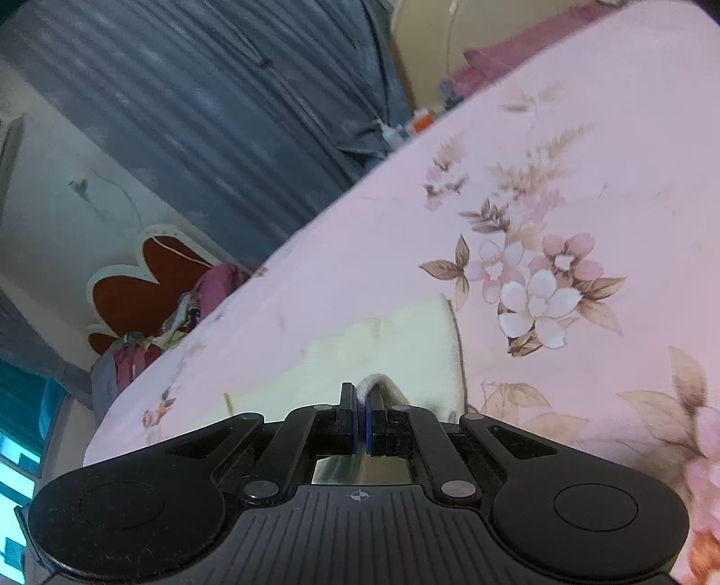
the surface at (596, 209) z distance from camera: 19 cm
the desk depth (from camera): desk not visible
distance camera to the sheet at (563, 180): 22 cm
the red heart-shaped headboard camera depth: 167 cm
